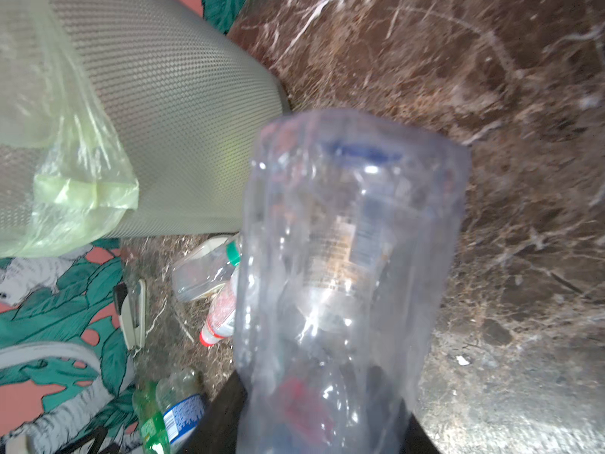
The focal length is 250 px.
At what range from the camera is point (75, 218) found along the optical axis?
6.92 inches

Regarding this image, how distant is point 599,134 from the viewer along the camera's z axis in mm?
142

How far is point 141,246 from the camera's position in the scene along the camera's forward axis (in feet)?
2.124

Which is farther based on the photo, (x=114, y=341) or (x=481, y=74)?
(x=114, y=341)

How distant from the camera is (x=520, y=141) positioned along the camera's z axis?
165 millimetres

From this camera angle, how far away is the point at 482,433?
0.560 feet

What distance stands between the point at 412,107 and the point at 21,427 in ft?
2.999

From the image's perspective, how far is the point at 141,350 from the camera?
0.632 m

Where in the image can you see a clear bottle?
[350, 243]

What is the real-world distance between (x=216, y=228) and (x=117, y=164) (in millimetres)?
150

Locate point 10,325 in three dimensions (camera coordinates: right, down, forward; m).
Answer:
(-0.684, 0.216, 0.596)

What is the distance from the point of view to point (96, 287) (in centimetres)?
74.0

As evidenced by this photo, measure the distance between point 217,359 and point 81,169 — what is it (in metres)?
0.333

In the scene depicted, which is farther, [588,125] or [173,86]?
[173,86]

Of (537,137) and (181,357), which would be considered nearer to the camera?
(537,137)

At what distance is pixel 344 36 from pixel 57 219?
28.2 cm

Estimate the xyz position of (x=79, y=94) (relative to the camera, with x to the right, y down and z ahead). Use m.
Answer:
(-0.126, -0.070, 0.147)

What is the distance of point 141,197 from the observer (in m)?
0.209
